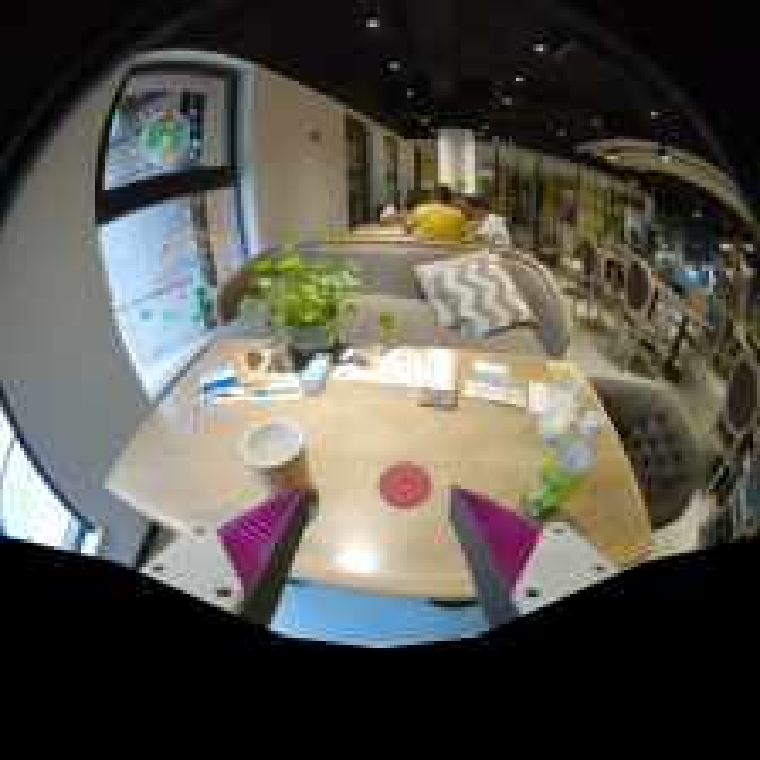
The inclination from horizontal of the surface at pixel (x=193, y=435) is 0 deg.
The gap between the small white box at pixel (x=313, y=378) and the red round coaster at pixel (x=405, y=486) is 0.251 m.
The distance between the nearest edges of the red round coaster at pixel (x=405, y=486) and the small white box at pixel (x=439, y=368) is 0.165 m.
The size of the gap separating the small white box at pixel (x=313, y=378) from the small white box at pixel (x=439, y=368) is 0.217 m.
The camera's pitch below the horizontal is 38 deg.
